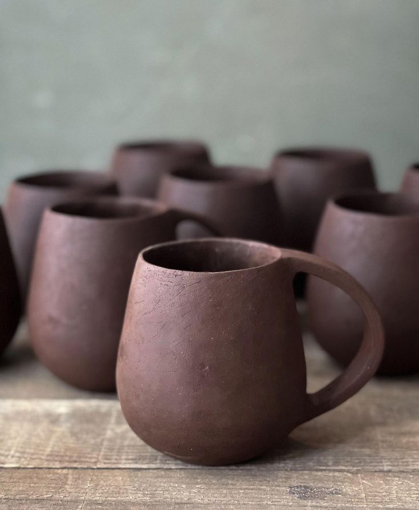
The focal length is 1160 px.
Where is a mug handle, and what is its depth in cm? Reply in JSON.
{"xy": [368, 341], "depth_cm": 56.7}
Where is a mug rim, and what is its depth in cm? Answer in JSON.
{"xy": [212, 241], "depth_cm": 57.5}
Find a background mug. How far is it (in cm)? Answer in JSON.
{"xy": [89, 281], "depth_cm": 62.3}
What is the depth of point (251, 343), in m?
0.53
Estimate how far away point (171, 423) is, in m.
0.53
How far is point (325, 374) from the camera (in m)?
0.66
